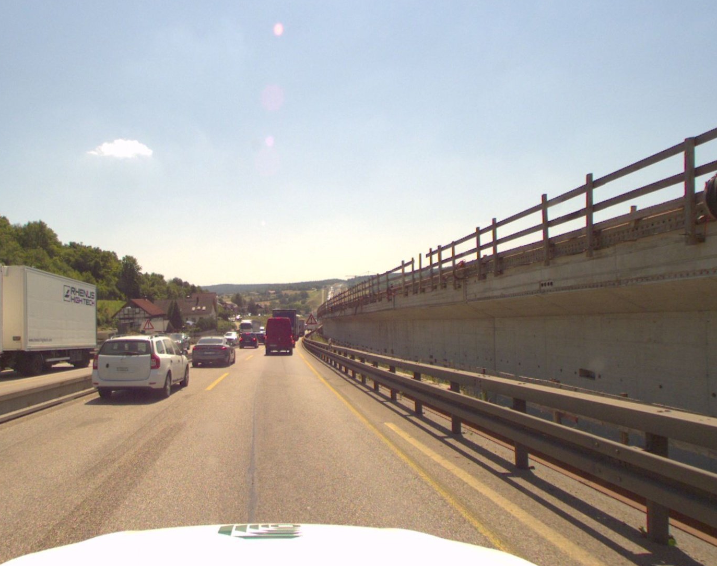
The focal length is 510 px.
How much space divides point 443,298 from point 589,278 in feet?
29.6

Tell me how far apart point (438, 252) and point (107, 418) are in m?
14.9

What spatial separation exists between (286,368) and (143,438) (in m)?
15.6

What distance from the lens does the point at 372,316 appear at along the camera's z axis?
122 ft

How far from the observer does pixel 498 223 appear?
16.1m

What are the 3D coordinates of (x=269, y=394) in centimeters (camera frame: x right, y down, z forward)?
(-225, 275, 1231)

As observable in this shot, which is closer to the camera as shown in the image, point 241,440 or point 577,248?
point 241,440

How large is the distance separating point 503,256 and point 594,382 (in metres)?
4.20

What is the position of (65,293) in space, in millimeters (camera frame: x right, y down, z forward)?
(-12532, 356, 19777)

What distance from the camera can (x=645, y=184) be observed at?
1057 centimetres

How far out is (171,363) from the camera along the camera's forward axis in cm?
1178

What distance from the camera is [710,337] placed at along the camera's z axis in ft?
35.1

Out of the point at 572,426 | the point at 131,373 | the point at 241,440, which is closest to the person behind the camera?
the point at 572,426

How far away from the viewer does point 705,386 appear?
10743 millimetres

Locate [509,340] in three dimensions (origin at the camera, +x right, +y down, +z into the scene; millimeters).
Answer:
(4792, 1950, 18060)

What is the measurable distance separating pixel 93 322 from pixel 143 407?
616 inches

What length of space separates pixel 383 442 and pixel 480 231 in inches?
448

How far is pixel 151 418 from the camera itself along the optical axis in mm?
8401

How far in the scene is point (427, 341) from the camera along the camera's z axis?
2643 cm

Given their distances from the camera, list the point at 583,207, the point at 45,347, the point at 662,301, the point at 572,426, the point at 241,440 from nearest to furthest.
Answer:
the point at 572,426, the point at 241,440, the point at 662,301, the point at 583,207, the point at 45,347

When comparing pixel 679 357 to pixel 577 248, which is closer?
pixel 679 357

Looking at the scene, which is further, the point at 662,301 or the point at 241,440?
the point at 662,301

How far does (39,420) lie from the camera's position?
8.04 m
